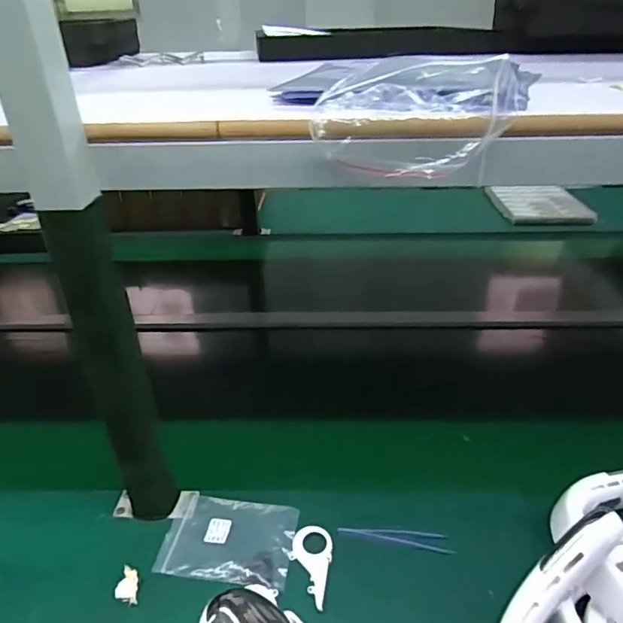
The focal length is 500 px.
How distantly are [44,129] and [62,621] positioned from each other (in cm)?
48.7

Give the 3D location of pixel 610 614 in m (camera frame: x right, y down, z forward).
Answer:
(0.276, 0.280, 0.461)

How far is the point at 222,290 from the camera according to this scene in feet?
4.957

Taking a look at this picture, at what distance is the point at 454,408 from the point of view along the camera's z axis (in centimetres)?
131.9

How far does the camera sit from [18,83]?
0.361m

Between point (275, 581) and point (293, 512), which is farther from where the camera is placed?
point (293, 512)

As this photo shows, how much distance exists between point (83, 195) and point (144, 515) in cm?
40.9

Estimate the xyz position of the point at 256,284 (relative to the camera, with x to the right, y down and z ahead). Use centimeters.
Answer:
(-17.4, -8.4, 156.7)

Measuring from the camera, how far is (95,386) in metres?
0.506

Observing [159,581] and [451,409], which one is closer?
[159,581]

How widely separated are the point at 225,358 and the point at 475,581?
968 millimetres

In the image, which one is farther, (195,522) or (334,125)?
(195,522)

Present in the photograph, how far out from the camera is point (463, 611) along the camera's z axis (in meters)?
0.515

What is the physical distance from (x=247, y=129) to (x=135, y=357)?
0.871 ft

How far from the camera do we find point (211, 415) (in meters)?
1.380

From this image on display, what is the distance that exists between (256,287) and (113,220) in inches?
19.46

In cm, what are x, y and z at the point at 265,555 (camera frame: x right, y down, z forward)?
(-5.2, 27.7, 56.6)

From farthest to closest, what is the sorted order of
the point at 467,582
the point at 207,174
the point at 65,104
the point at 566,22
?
the point at 566,22
the point at 467,582
the point at 207,174
the point at 65,104

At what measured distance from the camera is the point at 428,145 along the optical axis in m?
0.406

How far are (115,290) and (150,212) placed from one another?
111.7cm

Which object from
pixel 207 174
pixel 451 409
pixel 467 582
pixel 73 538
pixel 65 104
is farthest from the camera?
pixel 451 409

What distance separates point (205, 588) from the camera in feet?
1.763

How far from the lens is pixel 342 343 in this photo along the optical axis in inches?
55.42
